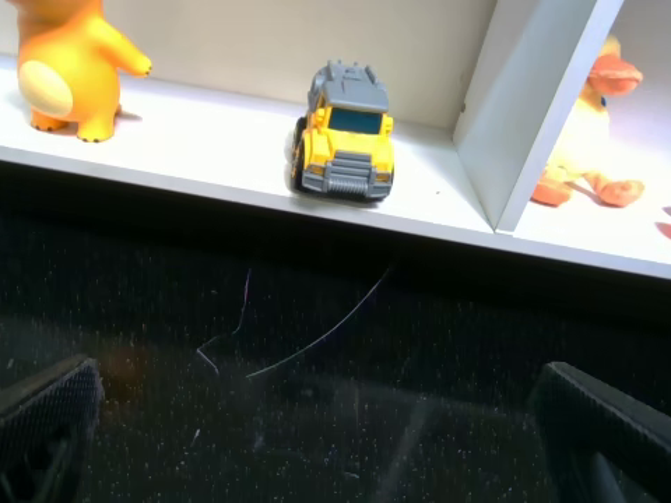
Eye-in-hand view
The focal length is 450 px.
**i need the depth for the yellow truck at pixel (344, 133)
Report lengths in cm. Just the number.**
28

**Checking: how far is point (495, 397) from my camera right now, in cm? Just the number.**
31

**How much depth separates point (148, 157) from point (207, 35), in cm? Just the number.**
12

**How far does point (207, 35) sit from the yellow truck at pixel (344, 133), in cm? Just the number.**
23

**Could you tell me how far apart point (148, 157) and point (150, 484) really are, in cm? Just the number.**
21

